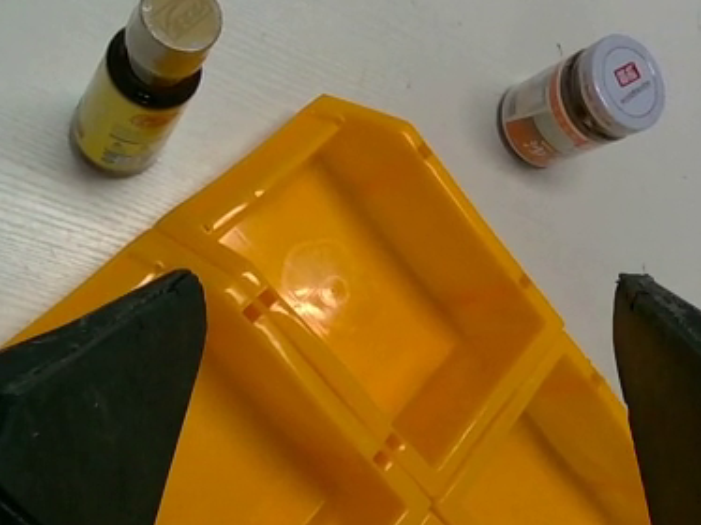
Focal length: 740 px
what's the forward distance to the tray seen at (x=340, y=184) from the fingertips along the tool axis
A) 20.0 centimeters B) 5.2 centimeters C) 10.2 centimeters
A)
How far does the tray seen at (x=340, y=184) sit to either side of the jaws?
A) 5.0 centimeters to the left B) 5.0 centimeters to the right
A)
